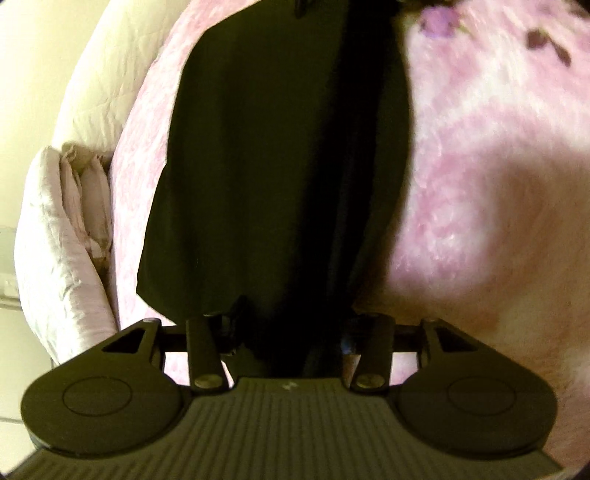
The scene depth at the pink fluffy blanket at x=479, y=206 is 10.0 centimeters.
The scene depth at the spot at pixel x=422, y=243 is 11.9 centimeters.
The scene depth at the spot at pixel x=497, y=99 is 9.0 centimeters.
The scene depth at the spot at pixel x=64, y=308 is 45.0 centimeters.
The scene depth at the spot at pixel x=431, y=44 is 11.0 centimeters.
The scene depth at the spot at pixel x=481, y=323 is 9.6 centimeters.
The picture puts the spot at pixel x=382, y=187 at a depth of 12.4 centimeters.
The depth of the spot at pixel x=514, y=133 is 8.7 centimeters.
